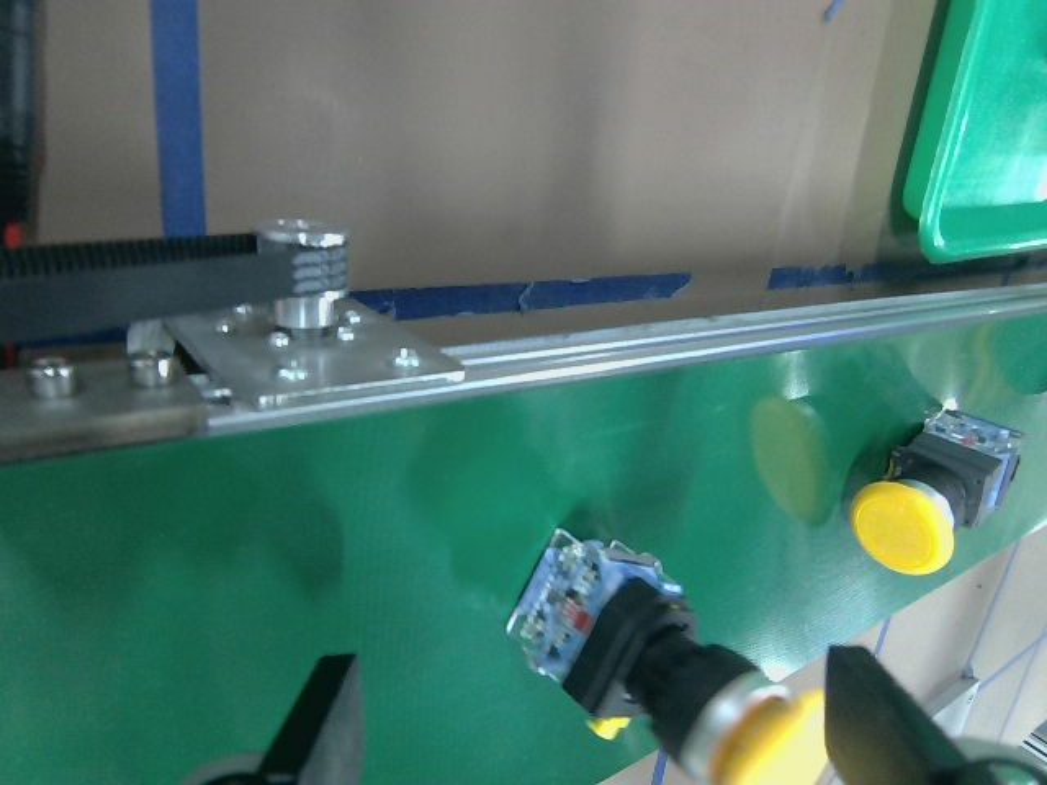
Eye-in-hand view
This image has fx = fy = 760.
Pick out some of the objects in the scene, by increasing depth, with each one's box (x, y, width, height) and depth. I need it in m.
1. black timing belt: [0, 234, 347, 108], 0.131 m
2. yellow push button switch: [713, 690, 115, 95], 0.177 m
3. yellow push button switch: [851, 481, 104, 95], 0.288 m
4. green plastic tray: [903, 0, 144, 263], 0.413 m

